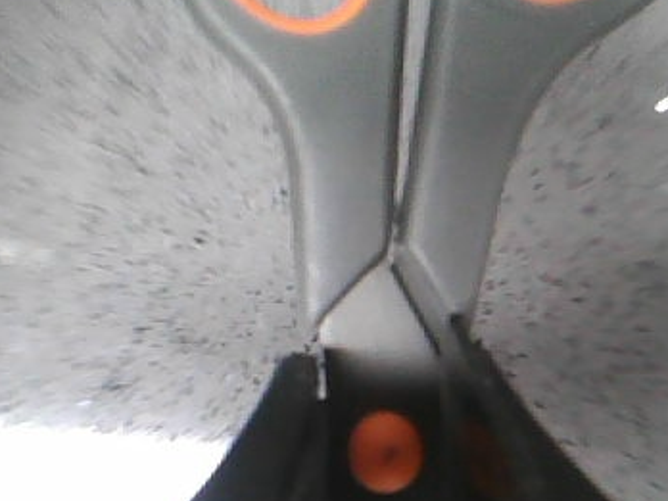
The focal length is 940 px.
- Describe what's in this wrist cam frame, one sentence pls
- A pair of grey-handled scissors with orange-lined finger loops lies over a speckled grey surface, with dark gripper-like parts and an orange disc at the bottom edge.
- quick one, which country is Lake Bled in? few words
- It's in Slovenia
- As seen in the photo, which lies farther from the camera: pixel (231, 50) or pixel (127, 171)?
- pixel (127, 171)
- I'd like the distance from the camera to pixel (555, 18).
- approx. 11 centimetres
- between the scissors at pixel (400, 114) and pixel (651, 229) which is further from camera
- pixel (651, 229)
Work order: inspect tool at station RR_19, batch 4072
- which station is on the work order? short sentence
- The work order lists station RR_19.
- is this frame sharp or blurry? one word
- Blurry
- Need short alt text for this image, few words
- Close-up of scissors on speckled surface
